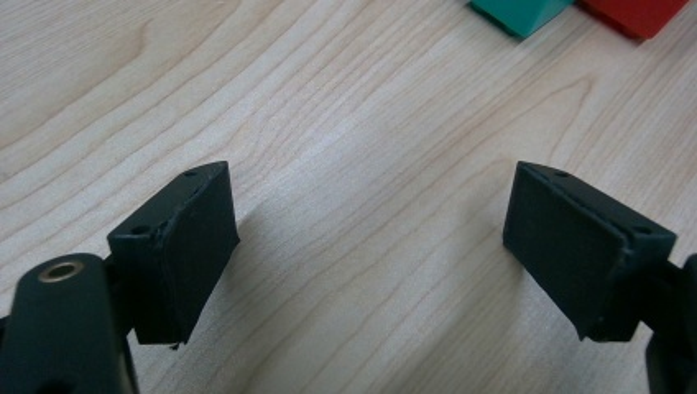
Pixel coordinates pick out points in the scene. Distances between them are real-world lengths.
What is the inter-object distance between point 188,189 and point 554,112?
119mm

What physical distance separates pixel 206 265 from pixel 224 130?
0.060m

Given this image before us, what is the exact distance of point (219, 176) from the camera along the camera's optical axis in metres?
0.079

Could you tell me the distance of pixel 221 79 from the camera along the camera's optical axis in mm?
126

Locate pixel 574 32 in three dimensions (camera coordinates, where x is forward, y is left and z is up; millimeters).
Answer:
(138, -88, 65)

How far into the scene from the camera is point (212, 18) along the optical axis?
13.7 centimetres

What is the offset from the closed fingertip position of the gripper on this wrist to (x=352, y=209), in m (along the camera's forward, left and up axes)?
(0.000, 0.004, -0.008)

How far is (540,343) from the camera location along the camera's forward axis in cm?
9.3

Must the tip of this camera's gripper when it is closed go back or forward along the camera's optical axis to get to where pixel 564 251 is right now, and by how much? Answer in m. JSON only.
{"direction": "back", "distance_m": 0.040}

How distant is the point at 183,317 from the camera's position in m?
0.062

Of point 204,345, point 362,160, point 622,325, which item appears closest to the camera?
point 622,325

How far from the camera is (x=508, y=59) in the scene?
0.432ft

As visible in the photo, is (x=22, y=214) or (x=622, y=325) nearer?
(x=622, y=325)

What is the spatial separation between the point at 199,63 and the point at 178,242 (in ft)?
0.301

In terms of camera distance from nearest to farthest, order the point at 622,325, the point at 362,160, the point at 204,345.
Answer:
1. the point at 622,325
2. the point at 204,345
3. the point at 362,160

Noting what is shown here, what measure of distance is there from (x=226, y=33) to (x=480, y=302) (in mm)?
128

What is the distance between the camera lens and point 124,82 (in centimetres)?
12.5

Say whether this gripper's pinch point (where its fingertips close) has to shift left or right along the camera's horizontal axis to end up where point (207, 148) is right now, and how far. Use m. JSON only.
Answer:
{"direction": "left", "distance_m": 0.050}

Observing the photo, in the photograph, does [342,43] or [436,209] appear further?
[342,43]

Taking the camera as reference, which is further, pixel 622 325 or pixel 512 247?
pixel 512 247

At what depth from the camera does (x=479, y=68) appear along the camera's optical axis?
13.0 cm

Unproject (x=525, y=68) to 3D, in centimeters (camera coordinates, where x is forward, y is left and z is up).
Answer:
(13.1, -6.5, 4.8)

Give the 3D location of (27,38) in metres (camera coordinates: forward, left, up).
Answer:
(0.132, 0.120, 0.059)

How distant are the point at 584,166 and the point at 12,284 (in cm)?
17.3

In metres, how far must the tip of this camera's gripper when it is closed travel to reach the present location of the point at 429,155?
0.024

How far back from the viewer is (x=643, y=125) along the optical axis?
0.121 m

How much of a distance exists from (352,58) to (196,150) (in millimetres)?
64
